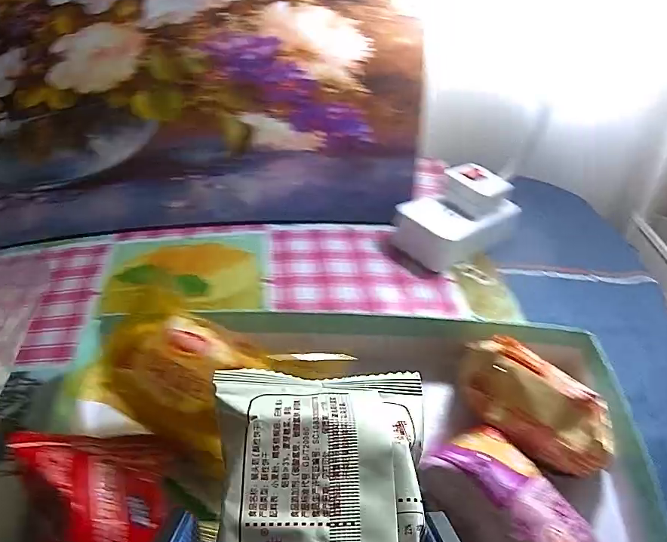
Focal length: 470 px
Query: What's the camera's distance to point <627, 315>? In millimeters, please. Leave out the unit.
Result: 326
Query: please estimate depth for the yellow packet seen at <166, 386>
In millimeters, please. Leave out the unit.
Result: 158
Query: Looking at this photo, what's the depth of the tray seen at <620, 417>? In millimeters, please. Leave out the unit.
Result: 214
Query: How far is the red packet seen at <98, 507> to the white box seen at <453, 228>? In millimeters, please. Leave out the unit.
Result: 280
Query: From the viewpoint of this shot, is the orange packet seen at <543, 409> under 420 millimeters away? (yes/no)
Result: yes
Query: What's farther from the viewpoint: the pale green packet seen at <317, 500> or the purple packet seen at <513, 515>?
Result: purple packet
Query: Roughly how far is the yellow packet seen at <166, 386> from the orange packet seen at <543, 409> in the actual scene? In millimeters, please. Leave out the unit.
Result: 164
Query: Estimate how far from the lens the red packet seen at <98, 507> is. In millimeters, please. Leave out the unit.
Result: 132
